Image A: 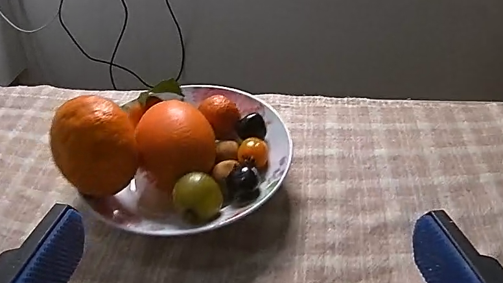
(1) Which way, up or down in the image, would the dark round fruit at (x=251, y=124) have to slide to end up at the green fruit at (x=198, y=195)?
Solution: Down.
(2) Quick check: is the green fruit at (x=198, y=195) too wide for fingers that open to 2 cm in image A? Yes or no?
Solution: Yes.
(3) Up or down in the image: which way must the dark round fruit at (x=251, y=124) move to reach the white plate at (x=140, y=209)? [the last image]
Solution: Down.
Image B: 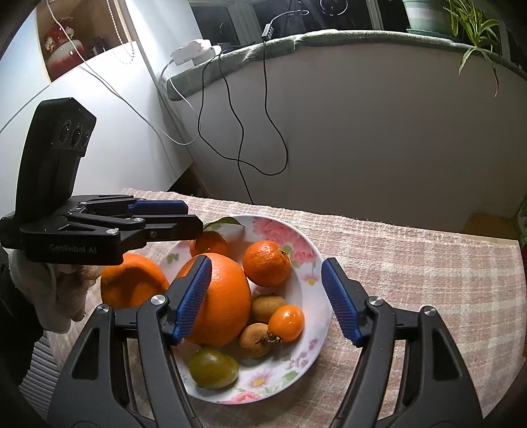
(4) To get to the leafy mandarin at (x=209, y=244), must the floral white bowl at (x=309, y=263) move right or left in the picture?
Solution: Left.
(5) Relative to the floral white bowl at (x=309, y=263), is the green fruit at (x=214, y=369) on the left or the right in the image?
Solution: Left.
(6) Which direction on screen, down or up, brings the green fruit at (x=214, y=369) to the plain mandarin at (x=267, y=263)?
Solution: Up.
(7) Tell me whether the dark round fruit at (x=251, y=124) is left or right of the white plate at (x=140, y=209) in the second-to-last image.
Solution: Right.
